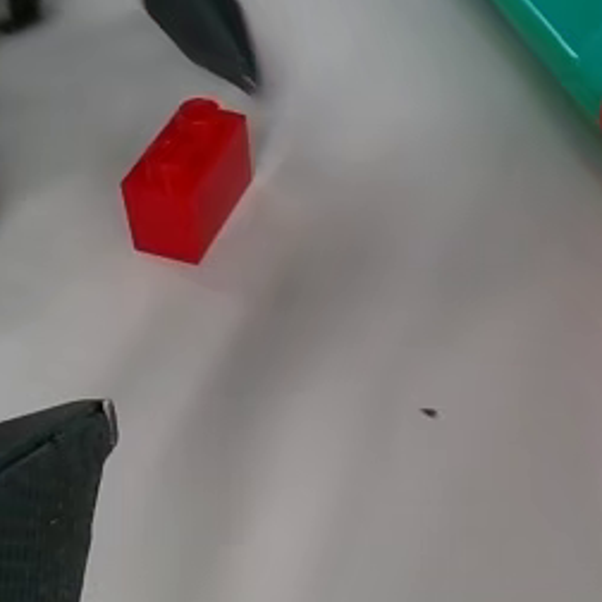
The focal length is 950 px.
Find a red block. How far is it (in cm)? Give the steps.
Location: (194, 173)
Edge pixels: (143, 251), (229, 114)
Size in pixels = √((229 − 143)² + (251 − 114)²) = 162 px
Physical size ≈ 3.6 cm
Distance = focal length × physical size / size in pixels = 950 × 3.6 / 162 = 21.1 cm
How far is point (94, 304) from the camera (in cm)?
20.8
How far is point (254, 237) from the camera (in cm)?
22.2
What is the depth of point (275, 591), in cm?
16.2
